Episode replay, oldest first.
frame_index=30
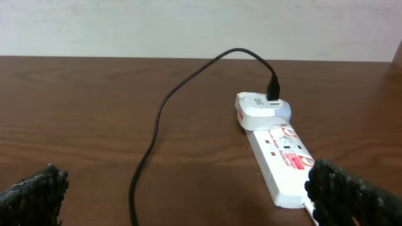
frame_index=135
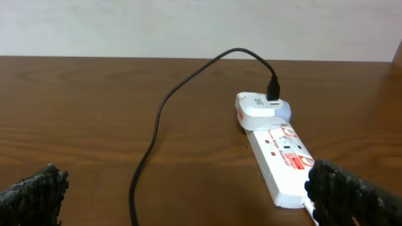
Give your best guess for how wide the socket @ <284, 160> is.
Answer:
0.065 meters
